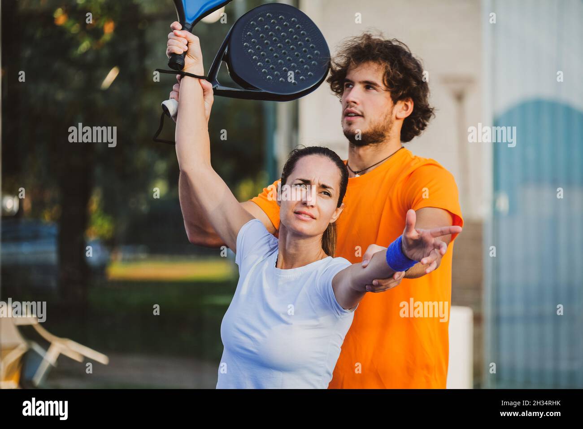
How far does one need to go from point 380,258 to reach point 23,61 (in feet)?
11.6

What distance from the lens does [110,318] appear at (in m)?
5.25

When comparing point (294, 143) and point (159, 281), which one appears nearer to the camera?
point (294, 143)

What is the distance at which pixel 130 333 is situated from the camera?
5.54 meters

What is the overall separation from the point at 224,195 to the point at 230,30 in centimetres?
41

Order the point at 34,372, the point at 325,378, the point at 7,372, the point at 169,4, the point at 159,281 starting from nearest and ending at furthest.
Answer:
the point at 325,378
the point at 7,372
the point at 34,372
the point at 169,4
the point at 159,281

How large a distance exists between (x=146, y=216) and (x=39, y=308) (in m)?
1.94

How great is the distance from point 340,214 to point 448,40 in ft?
7.30

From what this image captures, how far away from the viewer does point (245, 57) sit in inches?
57.9

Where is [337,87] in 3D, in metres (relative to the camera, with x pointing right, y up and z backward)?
(0.12, 0.32, -1.52)

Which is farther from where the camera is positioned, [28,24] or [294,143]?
[28,24]

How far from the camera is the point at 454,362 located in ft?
7.40

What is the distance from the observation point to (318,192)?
4.40 feet

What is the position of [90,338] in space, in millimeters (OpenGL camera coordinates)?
(-1564, -961, -4742)

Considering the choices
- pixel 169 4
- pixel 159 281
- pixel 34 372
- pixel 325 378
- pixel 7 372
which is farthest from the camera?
pixel 159 281

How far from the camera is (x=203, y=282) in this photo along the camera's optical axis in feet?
30.6

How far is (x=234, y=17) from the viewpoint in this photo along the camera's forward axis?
4594 mm

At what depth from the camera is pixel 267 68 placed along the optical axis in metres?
1.47

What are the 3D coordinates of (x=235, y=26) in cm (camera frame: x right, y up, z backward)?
(-14, 46, -148)

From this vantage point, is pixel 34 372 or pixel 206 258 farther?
pixel 206 258

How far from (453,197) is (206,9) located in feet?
2.44

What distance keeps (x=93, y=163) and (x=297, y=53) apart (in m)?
4.01

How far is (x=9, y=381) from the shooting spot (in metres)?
2.80
